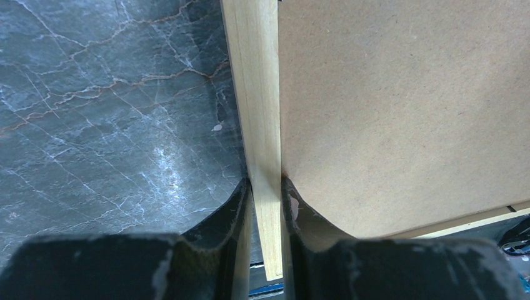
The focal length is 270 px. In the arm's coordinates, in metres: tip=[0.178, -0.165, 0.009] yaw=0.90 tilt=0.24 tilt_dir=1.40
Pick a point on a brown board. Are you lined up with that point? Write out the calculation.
Brown board: at (405, 71)
Spot straight below the gripper: (265, 184)
Offset right in the image ≈ 0.067 m
Offset up in the image ≈ 0.058 m
Image right, in the arm's axes = (cos(yaw), sin(yaw)) = (cos(0.90), sin(0.90)) = (0.622, 0.783)
Image up, in the arm's axes = (-sin(yaw), cos(yaw)) = (-0.783, 0.622)
Move = offset right * image right + offset up * image up = 0.067 * (0.622, 0.783) + 0.058 * (-0.783, 0.622) = (-0.004, 0.089) m
Goal = tip + move = (0.178, -0.165) + (-0.004, 0.089) = (0.174, -0.076) m
Length of the move = sqrt((-0.004)^2 + 0.089^2) = 0.089 m
Lined up (within 0.02 m)? 0.089 >= 0.02, so no
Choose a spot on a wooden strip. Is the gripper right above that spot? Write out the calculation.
Wooden strip: at (249, 15)
Spot straight below the gripper: (265, 184)
Offset right in the image ≈ -0.005 m
Offset up in the image ≈ 0.088 m
Image right, in the arm's axes = (cos(yaw), sin(yaw)) = (cos(0.90), sin(0.90)) = (0.622, 0.783)
Image up, in the arm's axes = (-sin(yaw), cos(yaw)) = (-0.783, 0.622)
Move = offset right * image right + offset up * image up = -0.005 * (0.622, 0.783) + 0.088 * (-0.783, 0.622) = (-0.072, 0.051) m
Goal = tip + move = (0.178, -0.165) + (-0.072, 0.051) = (0.106, -0.114) m
Length of the move = sqrt((-0.072)^2 + 0.051^2) = 0.088 m
Lined up (within 0.02 m)? 0.088 >= 0.02, so no
